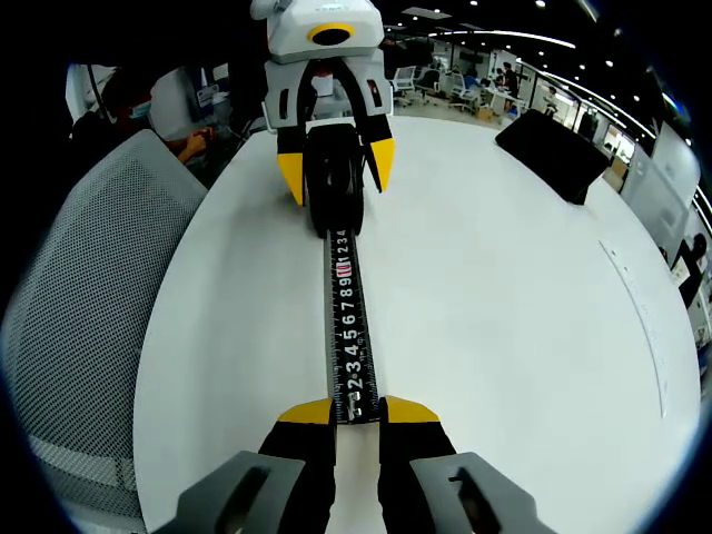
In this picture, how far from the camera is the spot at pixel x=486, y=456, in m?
Its depth is about 0.096 metres.
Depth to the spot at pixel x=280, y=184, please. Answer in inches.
10.8 inches from the camera.
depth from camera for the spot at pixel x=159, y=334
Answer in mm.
149 millimetres, roughly.
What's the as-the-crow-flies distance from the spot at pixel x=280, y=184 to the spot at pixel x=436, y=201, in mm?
That's roughly 193 millimetres.
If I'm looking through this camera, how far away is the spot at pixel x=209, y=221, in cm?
Its depth is about 23.9 centimetres.
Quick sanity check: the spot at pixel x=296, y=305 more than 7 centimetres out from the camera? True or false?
true
